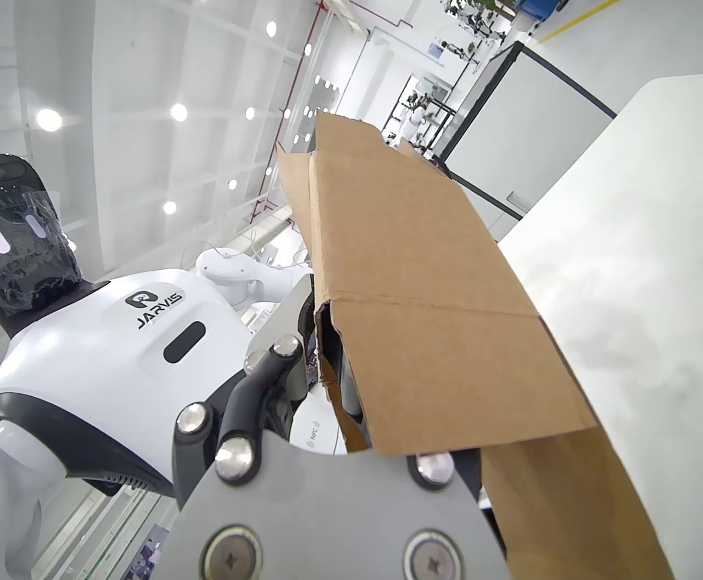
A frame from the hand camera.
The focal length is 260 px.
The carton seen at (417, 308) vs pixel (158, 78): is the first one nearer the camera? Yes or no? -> yes
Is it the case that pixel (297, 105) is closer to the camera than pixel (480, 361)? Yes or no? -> no
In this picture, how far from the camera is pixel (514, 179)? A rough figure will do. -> 0.8 meters
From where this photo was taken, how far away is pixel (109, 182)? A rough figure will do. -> 3.3 meters
